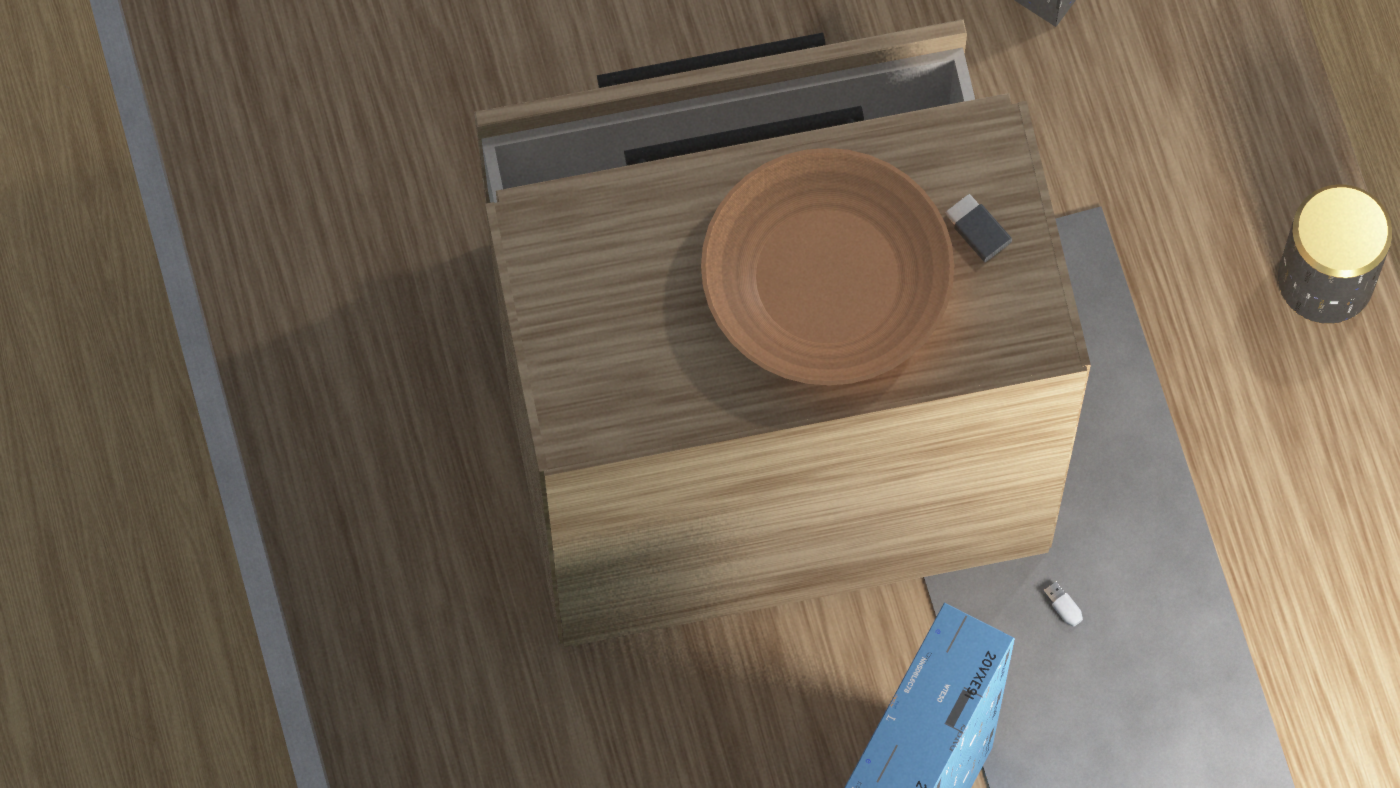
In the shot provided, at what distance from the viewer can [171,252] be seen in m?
3.516

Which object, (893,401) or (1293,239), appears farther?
(1293,239)

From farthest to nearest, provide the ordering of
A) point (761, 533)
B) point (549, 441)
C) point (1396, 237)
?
point (1396, 237)
point (761, 533)
point (549, 441)

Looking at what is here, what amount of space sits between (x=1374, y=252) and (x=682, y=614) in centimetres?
57.9

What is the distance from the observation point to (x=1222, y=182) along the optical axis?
12.194ft

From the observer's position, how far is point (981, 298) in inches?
127.73

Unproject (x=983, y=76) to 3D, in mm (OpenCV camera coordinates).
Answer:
(220, -246, 3747)

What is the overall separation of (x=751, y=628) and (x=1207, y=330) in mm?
420

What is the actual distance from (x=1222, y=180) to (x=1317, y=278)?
15.7cm

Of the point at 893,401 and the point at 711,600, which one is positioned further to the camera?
the point at 711,600

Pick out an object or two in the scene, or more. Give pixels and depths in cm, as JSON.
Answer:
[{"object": "can", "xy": [1334, 253], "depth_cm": 358.0}]

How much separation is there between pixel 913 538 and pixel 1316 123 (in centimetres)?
50.0

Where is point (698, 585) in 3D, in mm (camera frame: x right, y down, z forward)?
(-1, 139, 3515)

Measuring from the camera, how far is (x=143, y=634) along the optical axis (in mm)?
4348

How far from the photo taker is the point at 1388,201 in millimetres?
4478

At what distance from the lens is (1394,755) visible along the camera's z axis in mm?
3569

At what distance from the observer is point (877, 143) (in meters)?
3.281

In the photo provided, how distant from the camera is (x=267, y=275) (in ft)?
12.126
